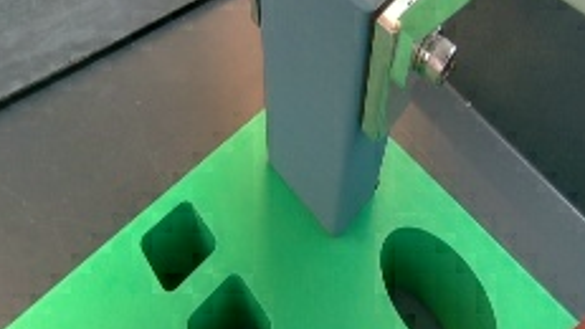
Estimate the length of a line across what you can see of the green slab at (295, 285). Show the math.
Real span ≈ 21.1 cm
Endpoints: (59, 285), (538, 285)
Apparent span = 538 - 59 = 479 px
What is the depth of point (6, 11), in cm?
27.8
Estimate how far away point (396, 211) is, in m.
0.19
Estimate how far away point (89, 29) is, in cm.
30.1
